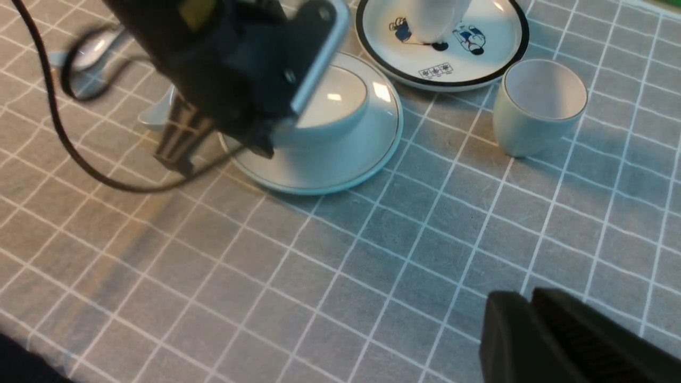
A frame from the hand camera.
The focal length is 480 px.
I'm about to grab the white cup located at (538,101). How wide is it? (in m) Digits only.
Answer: 0.069
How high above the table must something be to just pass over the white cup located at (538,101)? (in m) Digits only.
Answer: 0.075
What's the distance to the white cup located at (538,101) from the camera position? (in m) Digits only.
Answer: 0.436
